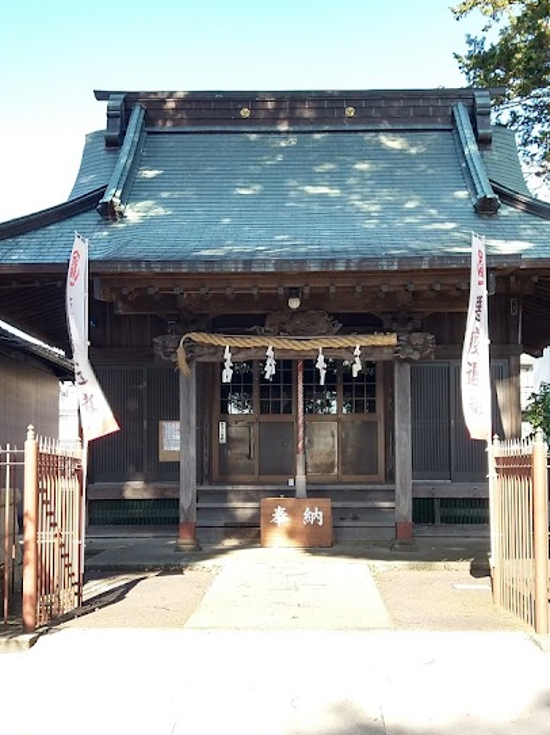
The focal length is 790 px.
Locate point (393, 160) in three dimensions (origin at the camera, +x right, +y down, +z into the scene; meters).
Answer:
(2.17, -3.76, 14.70)

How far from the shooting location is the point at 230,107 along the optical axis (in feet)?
51.9

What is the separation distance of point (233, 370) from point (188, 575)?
13.1 feet

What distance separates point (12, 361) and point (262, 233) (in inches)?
269

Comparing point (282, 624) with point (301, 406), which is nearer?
point (282, 624)

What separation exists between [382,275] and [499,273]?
5.33 feet

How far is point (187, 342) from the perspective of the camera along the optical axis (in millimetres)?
11282

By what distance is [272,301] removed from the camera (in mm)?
11685

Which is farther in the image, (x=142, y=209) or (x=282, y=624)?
(x=142, y=209)

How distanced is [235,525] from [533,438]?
6.04m

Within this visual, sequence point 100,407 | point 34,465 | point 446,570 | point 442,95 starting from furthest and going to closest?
point 442,95, point 446,570, point 100,407, point 34,465

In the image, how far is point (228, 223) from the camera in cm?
1243

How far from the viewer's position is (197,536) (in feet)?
37.4

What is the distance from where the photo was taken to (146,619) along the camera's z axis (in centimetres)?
696

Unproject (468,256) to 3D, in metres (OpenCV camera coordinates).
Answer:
(2.46, -1.39, 10.15)

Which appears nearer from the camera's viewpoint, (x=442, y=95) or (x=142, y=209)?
(x=142, y=209)

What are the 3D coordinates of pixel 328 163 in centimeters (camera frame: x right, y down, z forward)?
(97, -369, 1462)

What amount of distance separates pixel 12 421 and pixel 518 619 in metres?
12.4

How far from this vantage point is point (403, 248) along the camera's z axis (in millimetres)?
11096

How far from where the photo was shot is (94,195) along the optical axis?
13318mm

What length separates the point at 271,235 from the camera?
11910 mm

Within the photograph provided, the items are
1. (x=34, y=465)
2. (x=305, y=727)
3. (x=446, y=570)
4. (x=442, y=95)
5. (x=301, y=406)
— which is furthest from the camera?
(x=442, y=95)

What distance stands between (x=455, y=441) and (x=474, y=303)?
10.1 ft
